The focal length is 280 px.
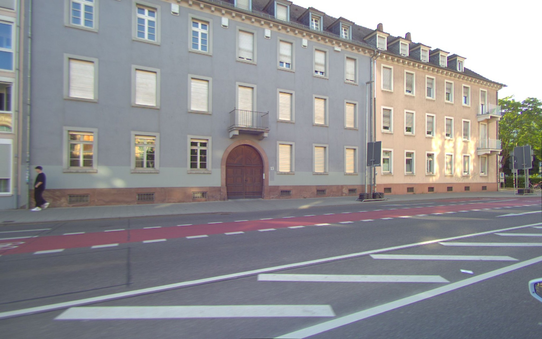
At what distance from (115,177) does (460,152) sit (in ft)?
101

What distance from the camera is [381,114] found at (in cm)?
2344

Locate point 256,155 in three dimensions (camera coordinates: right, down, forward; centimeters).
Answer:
(-107, -100, 1829)

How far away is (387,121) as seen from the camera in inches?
936

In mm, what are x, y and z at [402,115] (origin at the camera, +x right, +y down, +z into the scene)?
(11331, -4701, 24361)

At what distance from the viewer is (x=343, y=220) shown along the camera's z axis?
9.03 m

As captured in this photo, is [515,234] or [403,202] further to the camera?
[403,202]

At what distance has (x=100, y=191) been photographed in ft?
46.0

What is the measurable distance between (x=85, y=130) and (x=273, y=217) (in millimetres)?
10925

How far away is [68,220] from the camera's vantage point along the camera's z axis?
9660 mm

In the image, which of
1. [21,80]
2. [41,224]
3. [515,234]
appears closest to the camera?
[515,234]

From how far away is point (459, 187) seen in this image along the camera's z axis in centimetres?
2802

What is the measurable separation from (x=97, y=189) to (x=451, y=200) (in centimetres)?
2025

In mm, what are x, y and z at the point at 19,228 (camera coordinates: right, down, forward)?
(-7326, 1567, 8025)

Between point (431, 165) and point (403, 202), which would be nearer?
point (403, 202)

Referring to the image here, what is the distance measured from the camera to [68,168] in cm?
1345

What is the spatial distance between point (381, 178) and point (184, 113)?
16338mm

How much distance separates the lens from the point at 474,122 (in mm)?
29332

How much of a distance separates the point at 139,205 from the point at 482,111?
34.5 metres

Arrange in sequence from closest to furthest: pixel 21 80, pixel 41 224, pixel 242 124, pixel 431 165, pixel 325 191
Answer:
pixel 41 224
pixel 21 80
pixel 242 124
pixel 325 191
pixel 431 165

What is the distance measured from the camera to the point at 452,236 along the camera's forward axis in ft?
21.5

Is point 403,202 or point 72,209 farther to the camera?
point 403,202

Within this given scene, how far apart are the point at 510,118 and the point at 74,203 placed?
53.8 m
